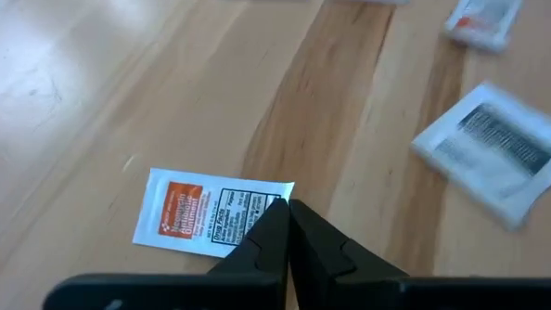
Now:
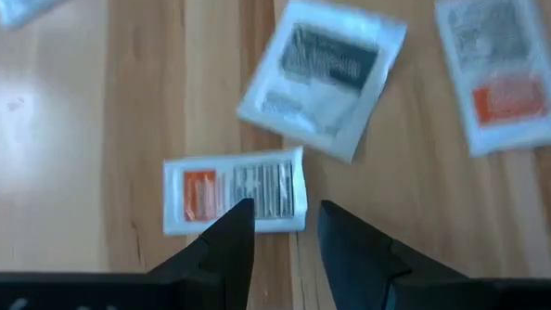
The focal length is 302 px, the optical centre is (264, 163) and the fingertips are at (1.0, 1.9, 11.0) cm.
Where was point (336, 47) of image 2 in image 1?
[513, 136]
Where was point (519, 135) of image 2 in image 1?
out of view
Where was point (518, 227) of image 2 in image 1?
out of view
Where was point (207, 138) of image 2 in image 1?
[374, 153]
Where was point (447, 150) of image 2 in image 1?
out of view
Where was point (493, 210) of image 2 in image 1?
out of view
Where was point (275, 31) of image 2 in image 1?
[461, 100]
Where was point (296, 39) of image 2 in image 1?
[478, 114]
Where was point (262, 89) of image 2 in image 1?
[439, 135]
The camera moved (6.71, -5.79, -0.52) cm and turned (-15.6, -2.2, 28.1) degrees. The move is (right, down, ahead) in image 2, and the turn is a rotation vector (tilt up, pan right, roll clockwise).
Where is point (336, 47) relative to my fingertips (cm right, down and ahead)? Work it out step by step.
In image 1: (513, 136)
Lens distortion: small
Without the rotation = (513, 136) rotated by (15.6, 2.2, -28.1) degrees = (495, -91)
Parallax in x = 495 - 336 = 159 px
Pixels from centre = 495 - 264 = 231 px
Depth = (focal length × move right - pixels from centre × move ahead) / parallax = (302 × 6.71 - 231 × (-0.52)) / 159 = (2026.42 - (-120.12)) / 159 = 2146.54 / 159 = 13.5 cm
Right of the camera = (x - centre x) × depth / focal length = (336 - 264) × 13.5 / 302 = 3.2 cm
Down from the camera = (y - centre y) × depth / focal length = (47 - 163) × 13.5 / 302 = -5.2 cm
Offset = (right, down, depth) - fingertips = (3.2, -5.2, 13.5) - (1.0, 1.9, 11.0) = (2.2, -7.1, 2.5) cm
Would closing now pinch that exact spot? no
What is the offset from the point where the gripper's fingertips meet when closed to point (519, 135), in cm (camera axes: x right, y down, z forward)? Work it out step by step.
In image 1: out of view, so can't triangulate
Depth by eye ≈ 10.9 cm
Right of the camera ≈ 9.4 cm
Down from the camera ≈ -1.0 cm
Offset = (right, down, depth) - fingertips = (9.4, -1.0, 10.9) - (1.0, 1.9, 11.0) = (8.4, -2.9, -0.1) cm
Would closing now pinch that exact spot? no
